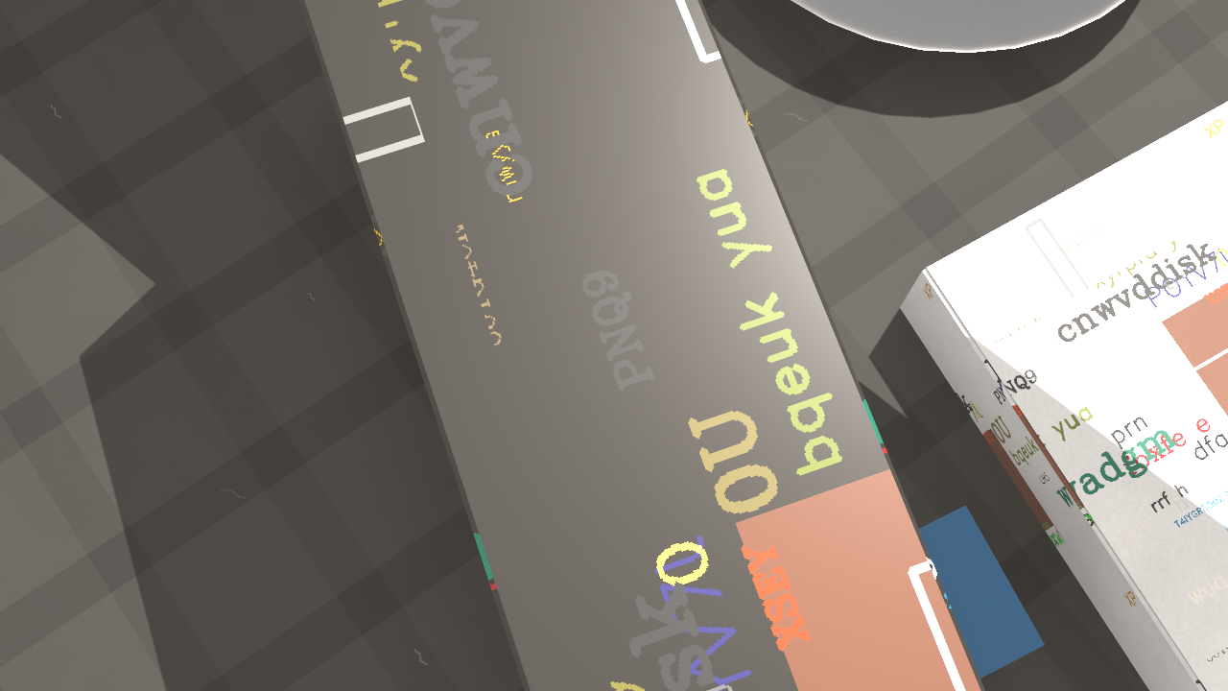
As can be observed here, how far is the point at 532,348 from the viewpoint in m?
0.23

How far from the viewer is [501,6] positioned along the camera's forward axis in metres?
0.25

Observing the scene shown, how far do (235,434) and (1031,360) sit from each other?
0.650 feet

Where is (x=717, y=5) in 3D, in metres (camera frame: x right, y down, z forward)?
(0.029, -0.095, 0.421)

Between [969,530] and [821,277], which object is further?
[821,277]

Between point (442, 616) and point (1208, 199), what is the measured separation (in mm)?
215

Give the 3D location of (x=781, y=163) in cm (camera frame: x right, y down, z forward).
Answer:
(4.5, -4.9, 40.8)

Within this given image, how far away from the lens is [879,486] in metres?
0.23

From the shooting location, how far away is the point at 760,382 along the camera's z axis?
230 millimetres

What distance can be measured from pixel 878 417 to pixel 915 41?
9.9 cm

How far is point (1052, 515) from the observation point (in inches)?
14.56

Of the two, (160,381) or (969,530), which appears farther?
(160,381)

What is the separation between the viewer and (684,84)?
0.24 meters

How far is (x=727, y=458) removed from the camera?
0.743 ft

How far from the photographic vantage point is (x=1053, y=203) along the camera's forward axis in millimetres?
373

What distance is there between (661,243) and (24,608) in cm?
21.9

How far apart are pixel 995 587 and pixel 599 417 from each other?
14.9 centimetres

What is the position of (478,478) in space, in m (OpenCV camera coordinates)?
(-0.020, 0.020, 0.225)

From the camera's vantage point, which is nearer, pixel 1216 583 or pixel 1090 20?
pixel 1216 583

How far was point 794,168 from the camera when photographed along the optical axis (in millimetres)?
407

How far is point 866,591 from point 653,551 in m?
0.03
